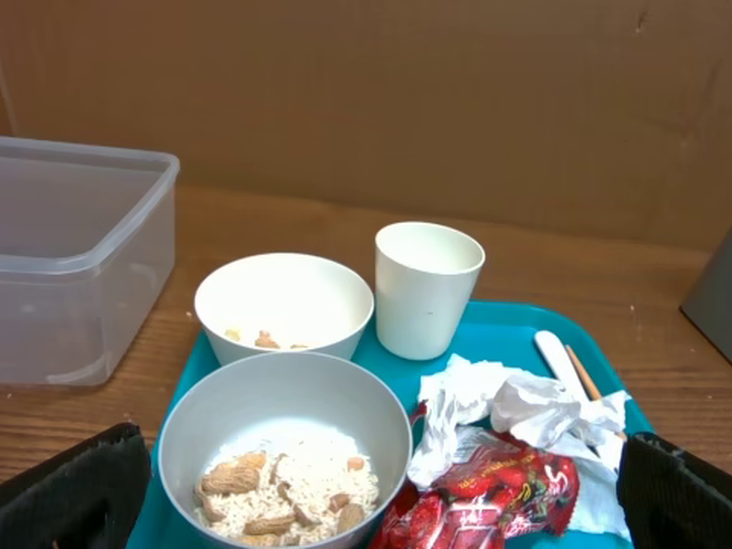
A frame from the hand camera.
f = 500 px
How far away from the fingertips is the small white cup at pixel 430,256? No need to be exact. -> 29 centimetres.
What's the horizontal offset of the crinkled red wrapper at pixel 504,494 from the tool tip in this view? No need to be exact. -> 5 centimetres right.
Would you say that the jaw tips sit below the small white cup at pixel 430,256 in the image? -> Yes.
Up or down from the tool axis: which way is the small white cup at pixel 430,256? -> Down.
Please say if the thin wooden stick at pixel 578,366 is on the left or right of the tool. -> Right.
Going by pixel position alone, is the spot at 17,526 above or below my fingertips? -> Below.
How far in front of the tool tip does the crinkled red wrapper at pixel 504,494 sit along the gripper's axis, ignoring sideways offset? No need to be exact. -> 8 centimetres.
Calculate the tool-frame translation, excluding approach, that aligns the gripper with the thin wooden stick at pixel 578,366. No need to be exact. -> 15 centimetres right, 16 centimetres down.
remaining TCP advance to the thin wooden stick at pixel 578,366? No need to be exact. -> 24 centimetres.
